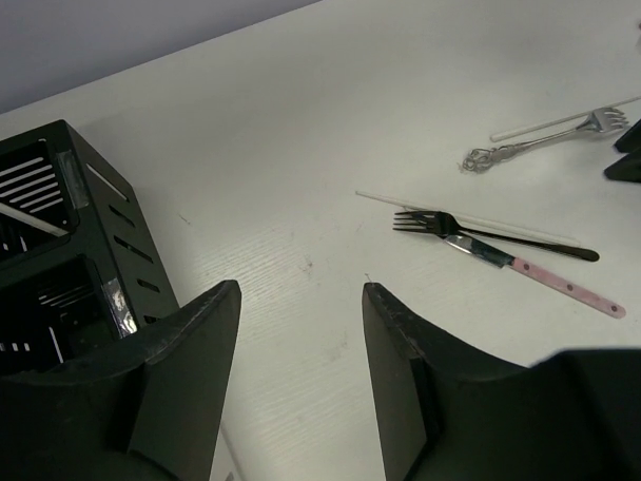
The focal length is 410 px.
pixel (202, 258) depth estimate (mm)	400
pixel (517, 13) depth estimate (mm)	489
pixel (390, 100) depth estimate (mm)	452
the black caddy at (89, 226) depth estimate (mm)	271
pixel (508, 333) depth estimate (mm)	393
pixel (224, 331) depth estimate (mm)	120
the black caddy at (89, 226) / pixel (202, 258) distance (mm)	138
